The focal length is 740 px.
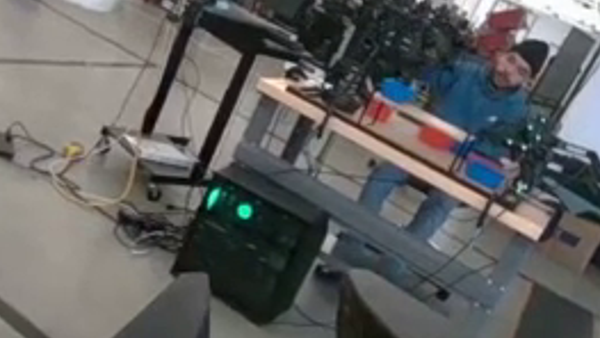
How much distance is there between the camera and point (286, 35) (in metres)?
3.160

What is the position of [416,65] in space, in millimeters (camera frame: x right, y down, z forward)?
(451, -413, 3052)

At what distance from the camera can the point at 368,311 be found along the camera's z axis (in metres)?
0.092

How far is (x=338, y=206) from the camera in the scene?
131.86 inches

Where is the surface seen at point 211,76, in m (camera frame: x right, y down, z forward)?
(-0.653, -0.661, 5.303)

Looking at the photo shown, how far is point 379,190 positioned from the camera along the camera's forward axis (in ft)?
11.568

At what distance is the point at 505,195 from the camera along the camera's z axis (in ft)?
9.415

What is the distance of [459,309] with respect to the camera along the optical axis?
12.233ft

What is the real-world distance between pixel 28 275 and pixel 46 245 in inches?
11.09

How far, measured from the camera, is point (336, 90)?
3.047 meters

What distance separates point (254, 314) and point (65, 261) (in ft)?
2.730

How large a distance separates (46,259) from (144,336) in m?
2.910

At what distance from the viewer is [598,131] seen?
213.64 inches

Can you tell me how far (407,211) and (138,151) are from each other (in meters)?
1.392

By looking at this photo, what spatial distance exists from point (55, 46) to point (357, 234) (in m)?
3.210

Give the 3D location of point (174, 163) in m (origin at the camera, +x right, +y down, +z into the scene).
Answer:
(-0.667, -0.028, 3.848)

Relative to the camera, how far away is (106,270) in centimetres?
292.5
